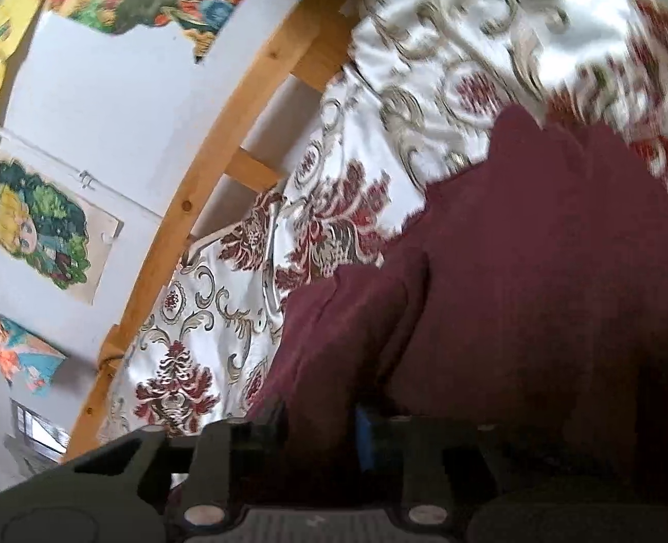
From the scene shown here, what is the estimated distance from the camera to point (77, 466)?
0.195 feet

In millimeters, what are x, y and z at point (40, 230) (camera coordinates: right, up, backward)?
(-654, 113, -670)

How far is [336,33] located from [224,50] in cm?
19.0

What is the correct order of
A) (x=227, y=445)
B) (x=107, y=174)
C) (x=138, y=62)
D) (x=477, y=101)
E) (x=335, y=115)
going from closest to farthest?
(x=227, y=445), (x=477, y=101), (x=335, y=115), (x=138, y=62), (x=107, y=174)

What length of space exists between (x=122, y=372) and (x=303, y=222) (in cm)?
45.3

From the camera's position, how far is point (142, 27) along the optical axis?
0.49 meters

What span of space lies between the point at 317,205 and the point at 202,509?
0.34m

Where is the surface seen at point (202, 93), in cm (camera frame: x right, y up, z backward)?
(-21.6, 30.6, -56.7)

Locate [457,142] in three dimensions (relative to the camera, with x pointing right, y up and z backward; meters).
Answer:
(0.090, 0.095, -0.256)

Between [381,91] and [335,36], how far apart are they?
0.733ft

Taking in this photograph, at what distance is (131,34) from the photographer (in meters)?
0.49

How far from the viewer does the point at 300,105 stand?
0.54 metres

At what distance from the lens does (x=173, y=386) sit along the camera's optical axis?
1.684ft

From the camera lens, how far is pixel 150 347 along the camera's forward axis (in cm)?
58.2

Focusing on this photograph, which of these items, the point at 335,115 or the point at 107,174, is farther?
the point at 107,174

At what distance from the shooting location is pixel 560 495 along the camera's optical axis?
52 mm

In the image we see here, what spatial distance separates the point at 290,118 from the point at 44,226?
0.60 m

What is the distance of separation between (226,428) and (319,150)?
0.43m

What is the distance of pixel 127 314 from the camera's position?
0.72 m

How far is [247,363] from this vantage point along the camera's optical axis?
43.0 cm

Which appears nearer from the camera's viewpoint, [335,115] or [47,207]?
[335,115]

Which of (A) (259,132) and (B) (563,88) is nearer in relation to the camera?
(B) (563,88)

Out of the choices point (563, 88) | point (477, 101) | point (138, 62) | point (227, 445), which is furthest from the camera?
point (138, 62)
